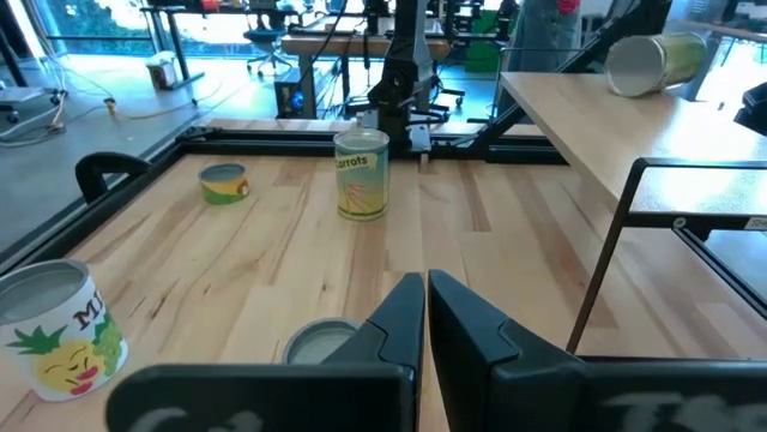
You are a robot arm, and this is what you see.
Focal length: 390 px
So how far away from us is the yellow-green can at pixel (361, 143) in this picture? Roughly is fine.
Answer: Estimated at 459 mm.
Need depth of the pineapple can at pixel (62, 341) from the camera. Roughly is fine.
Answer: Around 263 mm.
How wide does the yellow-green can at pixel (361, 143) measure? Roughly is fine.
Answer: I'd say 61 mm.
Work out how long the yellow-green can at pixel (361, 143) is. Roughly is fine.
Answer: About 113 mm.
